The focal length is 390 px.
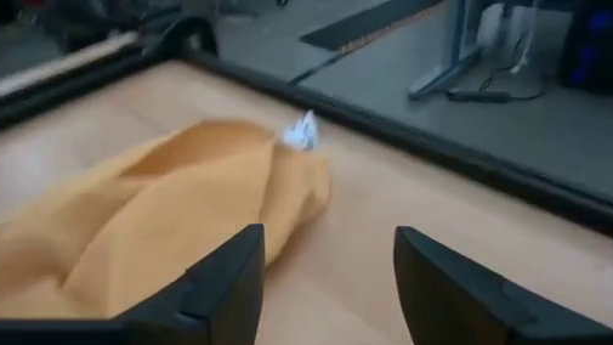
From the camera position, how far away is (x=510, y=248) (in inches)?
10.61

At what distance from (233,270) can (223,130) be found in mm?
284

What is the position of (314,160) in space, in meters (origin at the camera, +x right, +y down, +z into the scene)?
(0.007, -0.010, 0.348)

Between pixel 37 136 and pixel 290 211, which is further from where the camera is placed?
pixel 37 136

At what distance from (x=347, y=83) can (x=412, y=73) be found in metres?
0.371

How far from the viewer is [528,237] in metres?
0.275

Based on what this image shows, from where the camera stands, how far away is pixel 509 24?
2373 millimetres

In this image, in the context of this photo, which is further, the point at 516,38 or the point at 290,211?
the point at 516,38

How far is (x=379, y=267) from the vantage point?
269 millimetres

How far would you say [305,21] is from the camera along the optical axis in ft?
9.963

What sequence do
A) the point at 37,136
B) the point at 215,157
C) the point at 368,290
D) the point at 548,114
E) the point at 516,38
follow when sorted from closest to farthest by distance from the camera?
the point at 368,290 → the point at 215,157 → the point at 37,136 → the point at 548,114 → the point at 516,38

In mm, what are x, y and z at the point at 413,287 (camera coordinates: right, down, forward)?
(25, 27, 92)

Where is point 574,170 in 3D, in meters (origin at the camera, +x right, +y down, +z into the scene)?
(1.030, -0.007, 1.534)

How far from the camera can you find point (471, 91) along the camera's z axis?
2037 mm

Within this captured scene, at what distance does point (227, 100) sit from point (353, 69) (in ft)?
6.514

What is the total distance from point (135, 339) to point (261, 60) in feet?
8.700

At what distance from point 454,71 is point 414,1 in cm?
124.3

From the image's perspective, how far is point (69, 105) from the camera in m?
0.499

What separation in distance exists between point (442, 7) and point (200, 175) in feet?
10.469

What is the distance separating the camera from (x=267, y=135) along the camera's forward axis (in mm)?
354

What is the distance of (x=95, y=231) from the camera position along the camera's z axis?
0.271 meters

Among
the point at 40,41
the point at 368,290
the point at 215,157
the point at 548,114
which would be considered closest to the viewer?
the point at 368,290
